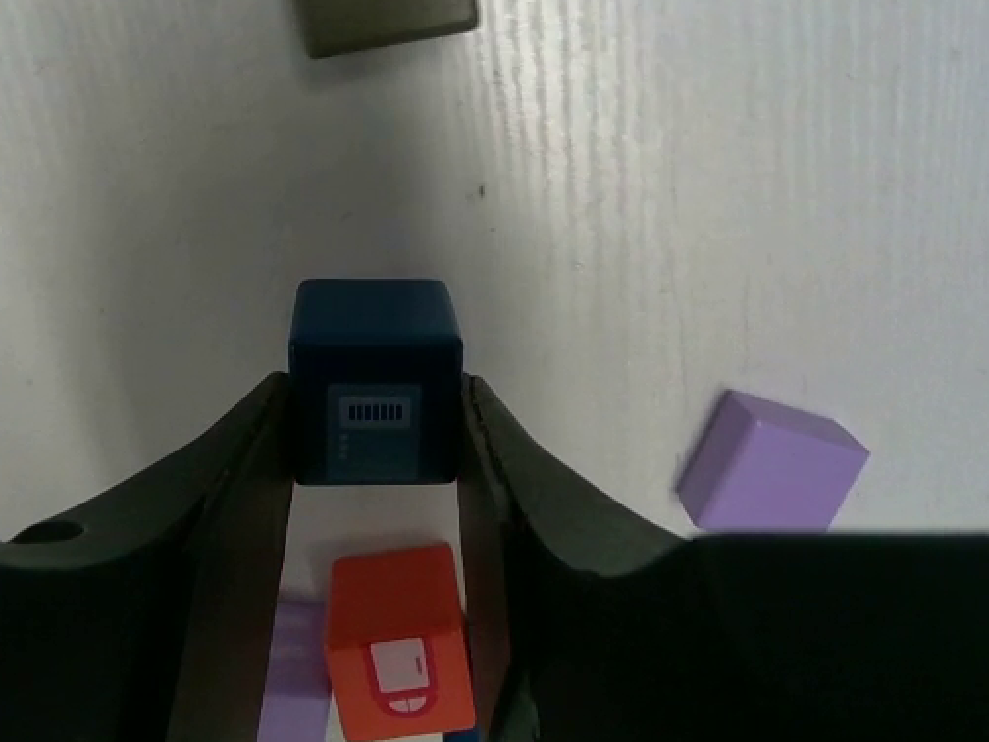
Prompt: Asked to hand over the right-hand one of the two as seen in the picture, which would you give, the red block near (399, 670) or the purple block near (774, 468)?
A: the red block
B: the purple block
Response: B: the purple block

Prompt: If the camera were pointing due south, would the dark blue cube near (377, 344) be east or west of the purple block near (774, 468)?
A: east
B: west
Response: A: east

